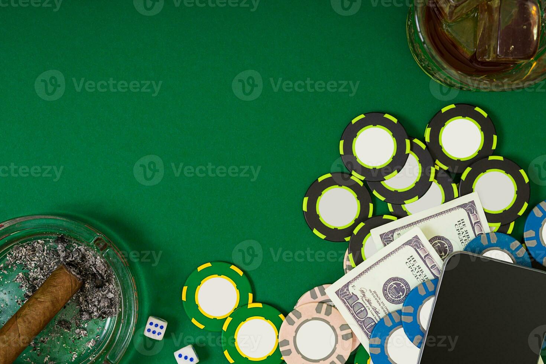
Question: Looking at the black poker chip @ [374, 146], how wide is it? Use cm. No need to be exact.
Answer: Looks like 4 cm.

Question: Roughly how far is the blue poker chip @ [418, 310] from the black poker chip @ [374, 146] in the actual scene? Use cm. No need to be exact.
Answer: ~9 cm

